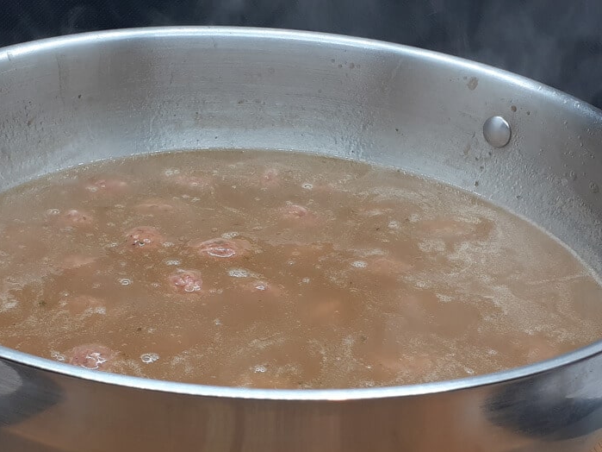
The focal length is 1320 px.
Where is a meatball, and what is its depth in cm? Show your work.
Pixel: (222, 247)
Edge pixels: (190, 246), (249, 248)
Apparent span = √((249 - 190)² + (248 - 246)²) = 59 px
Physical span ≈ 2.7 cm
Distance from the camera = focal length · physical span / apparent span = 1320 · 2.7 / 59 = 60.4 cm
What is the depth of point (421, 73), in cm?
70.8
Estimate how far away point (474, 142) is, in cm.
70.3
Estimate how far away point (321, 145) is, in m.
0.732
